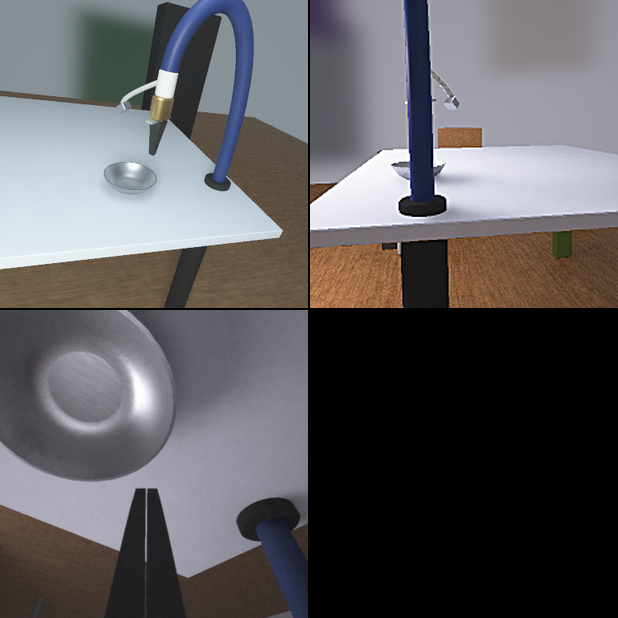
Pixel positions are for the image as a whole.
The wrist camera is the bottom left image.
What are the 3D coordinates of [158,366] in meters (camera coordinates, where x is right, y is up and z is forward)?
(0.004, 0.073, 0.165)

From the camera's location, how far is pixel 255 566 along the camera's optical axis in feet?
8.07

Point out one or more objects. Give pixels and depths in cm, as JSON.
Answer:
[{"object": "bowl", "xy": [69, 389], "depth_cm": 20.3}]

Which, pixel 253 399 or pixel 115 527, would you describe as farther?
pixel 115 527

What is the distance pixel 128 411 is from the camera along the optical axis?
0.716 feet

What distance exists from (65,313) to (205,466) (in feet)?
0.68

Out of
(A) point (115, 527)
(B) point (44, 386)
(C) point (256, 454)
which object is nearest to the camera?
(B) point (44, 386)

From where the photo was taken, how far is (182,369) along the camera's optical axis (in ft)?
0.65

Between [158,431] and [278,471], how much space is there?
0.18 metres

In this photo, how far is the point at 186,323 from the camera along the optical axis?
0.578 feet

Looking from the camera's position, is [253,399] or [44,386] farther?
[253,399]

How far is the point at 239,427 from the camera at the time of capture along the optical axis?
242 millimetres

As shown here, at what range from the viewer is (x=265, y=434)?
0.820 ft

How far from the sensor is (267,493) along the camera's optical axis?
1.038 ft

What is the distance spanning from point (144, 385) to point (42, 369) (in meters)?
0.09

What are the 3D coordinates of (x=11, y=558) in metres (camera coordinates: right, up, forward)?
(-1.346, -0.887, 2.097)

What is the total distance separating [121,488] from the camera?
0.30 metres

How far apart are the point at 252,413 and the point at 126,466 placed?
143 mm
